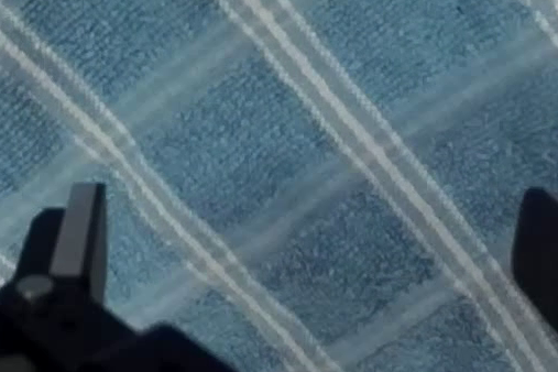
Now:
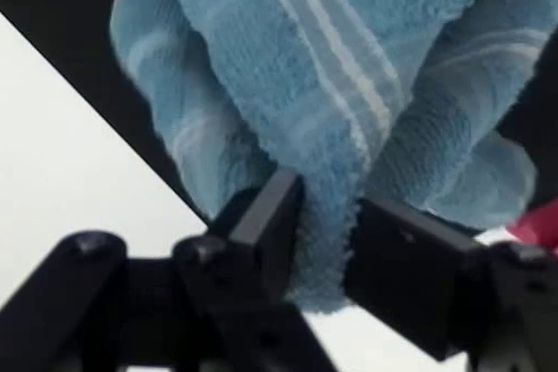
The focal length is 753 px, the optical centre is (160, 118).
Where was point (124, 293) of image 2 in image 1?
on the gripper
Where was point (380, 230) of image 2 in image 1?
on the gripper
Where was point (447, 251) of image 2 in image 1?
on the gripper
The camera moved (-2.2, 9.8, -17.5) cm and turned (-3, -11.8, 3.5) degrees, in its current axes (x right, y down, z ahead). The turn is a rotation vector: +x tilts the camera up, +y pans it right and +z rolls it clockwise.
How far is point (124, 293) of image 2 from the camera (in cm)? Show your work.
Match in image 1: it moves with the camera, so can't triangulate
Depth by eye ≈ 12.7 cm
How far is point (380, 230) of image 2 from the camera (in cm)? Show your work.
Match in image 1: it moves with the camera, so can't triangulate
Depth by eye ≈ 14.9 cm
